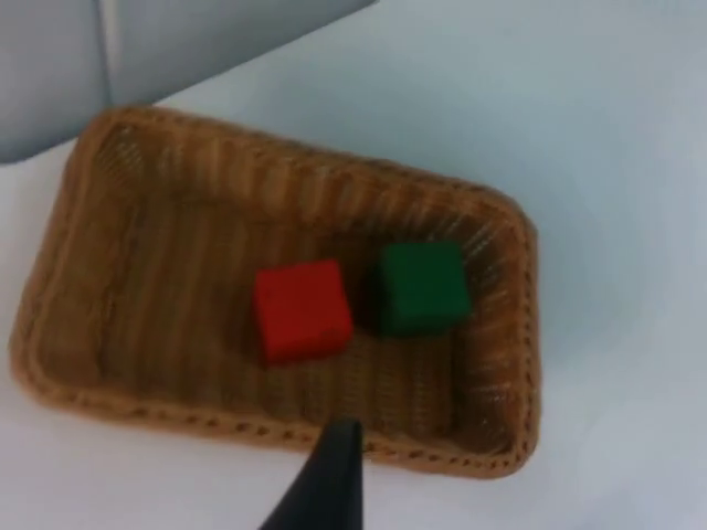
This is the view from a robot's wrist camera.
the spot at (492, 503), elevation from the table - 0 mm
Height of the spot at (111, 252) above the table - 21 mm
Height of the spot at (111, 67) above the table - 19 mm
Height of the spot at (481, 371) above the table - 33 mm
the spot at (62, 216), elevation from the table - 66 mm
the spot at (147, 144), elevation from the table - 50 mm
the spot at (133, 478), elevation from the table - 0 mm
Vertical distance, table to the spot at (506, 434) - 59 mm
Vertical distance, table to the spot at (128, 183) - 30 mm
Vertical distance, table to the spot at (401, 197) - 53 mm
